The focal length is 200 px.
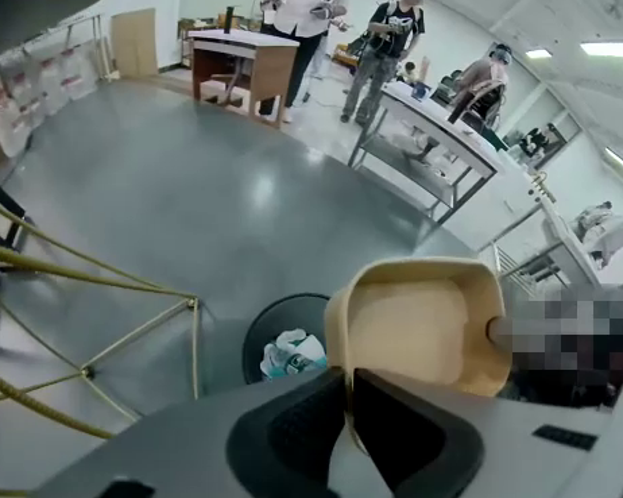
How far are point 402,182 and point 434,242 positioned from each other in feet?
3.33

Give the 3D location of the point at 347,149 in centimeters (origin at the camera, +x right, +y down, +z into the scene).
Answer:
(31.7, -96.4, 186.4)

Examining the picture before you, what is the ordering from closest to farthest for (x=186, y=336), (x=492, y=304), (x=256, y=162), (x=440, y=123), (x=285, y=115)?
1. (x=492, y=304)
2. (x=186, y=336)
3. (x=440, y=123)
4. (x=256, y=162)
5. (x=285, y=115)

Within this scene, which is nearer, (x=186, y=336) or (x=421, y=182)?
(x=186, y=336)

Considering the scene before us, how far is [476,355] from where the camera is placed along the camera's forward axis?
0.14 metres

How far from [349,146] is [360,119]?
653 millimetres

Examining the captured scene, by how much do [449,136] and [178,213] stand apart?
1185 millimetres

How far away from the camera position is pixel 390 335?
0.14 meters

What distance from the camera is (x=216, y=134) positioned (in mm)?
1055

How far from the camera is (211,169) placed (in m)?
0.90

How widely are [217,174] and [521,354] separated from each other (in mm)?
1067

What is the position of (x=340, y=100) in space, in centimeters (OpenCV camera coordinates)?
(34.9, -218.4, 267.6)

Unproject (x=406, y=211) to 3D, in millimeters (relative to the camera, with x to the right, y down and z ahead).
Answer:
(514, -218, 1042)

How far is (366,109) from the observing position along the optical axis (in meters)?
2.09

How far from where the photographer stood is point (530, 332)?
85 mm

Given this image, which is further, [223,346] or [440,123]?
[440,123]

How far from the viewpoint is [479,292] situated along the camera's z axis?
0.513 ft

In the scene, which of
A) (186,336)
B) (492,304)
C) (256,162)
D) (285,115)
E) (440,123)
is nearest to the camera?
(492,304)

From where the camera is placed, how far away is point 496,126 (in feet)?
11.81

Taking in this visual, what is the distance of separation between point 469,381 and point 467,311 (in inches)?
2.82

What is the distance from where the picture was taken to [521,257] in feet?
5.78

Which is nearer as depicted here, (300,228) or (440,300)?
(440,300)

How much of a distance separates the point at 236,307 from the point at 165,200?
54.5cm
